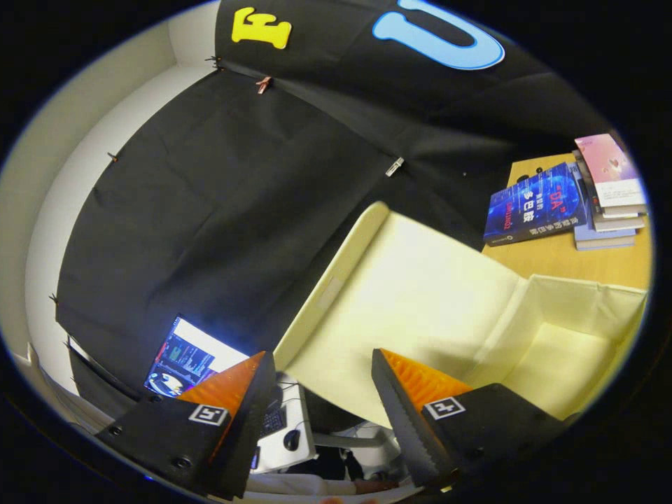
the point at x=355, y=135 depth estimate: 82.6 cm
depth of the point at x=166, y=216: 68.2 cm
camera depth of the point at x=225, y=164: 73.3 cm
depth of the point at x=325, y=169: 79.8 cm
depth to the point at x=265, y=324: 75.8 cm
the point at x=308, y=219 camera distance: 78.6 cm
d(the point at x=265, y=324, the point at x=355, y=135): 91.0 cm
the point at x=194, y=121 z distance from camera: 69.3 cm
